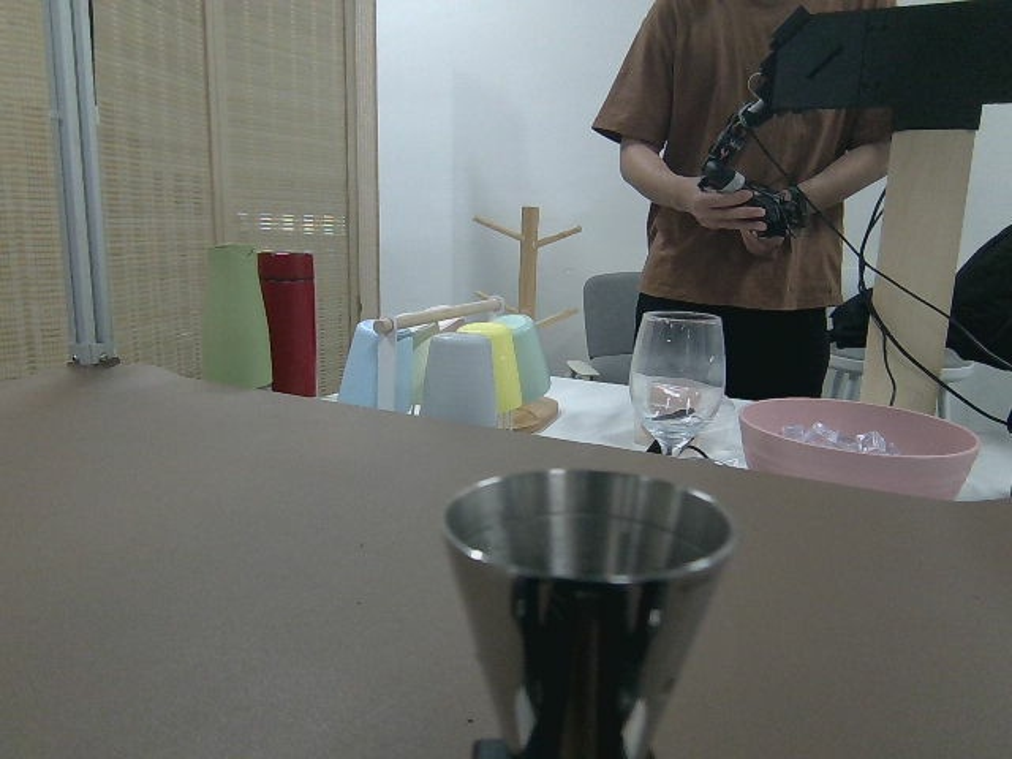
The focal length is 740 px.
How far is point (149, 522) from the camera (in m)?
0.392
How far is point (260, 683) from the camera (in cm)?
26.0
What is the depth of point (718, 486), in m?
0.470
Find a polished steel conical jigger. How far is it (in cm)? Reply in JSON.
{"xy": [603, 544], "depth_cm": 14.1}
